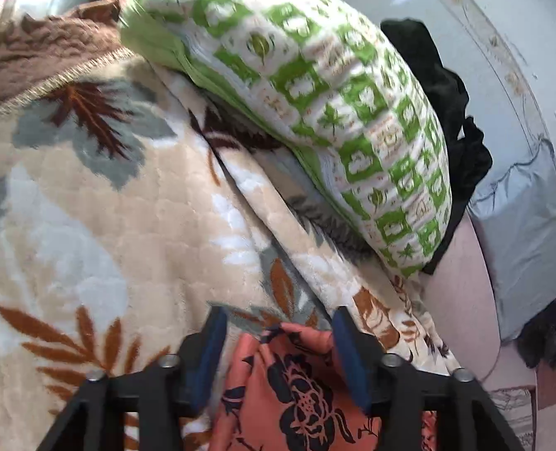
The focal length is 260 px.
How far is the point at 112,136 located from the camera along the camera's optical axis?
15.8 cm

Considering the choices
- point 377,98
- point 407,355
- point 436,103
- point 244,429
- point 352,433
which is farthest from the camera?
point 407,355

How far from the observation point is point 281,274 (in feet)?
0.728

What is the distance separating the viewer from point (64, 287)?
9.9 centimetres

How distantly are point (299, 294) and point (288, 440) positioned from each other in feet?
0.441

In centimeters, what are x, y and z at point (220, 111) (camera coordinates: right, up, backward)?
(-5.6, 11.2, -22.7)

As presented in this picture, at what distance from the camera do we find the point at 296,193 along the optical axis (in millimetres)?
280

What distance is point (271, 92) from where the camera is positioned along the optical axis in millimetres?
196

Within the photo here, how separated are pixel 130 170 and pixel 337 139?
0.583 feet

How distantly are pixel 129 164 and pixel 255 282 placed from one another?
0.133 m

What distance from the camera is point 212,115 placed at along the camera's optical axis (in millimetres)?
218

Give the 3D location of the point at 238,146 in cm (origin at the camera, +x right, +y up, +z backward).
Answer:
(-3.5, 7.2, -22.2)

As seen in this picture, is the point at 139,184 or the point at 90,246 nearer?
the point at 90,246

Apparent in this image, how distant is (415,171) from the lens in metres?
0.246

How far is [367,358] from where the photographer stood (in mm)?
76

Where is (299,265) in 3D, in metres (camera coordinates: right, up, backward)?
(0.019, -0.036, -0.225)

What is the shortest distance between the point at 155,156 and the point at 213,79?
8.5cm

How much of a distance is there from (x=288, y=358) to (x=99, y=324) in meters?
0.118

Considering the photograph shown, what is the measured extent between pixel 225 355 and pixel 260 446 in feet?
0.215

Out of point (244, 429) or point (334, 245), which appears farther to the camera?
point (334, 245)

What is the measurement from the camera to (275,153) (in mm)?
283

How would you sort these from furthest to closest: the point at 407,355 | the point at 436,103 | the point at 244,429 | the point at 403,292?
the point at 403,292 → the point at 407,355 → the point at 436,103 → the point at 244,429

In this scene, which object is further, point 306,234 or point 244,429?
point 306,234
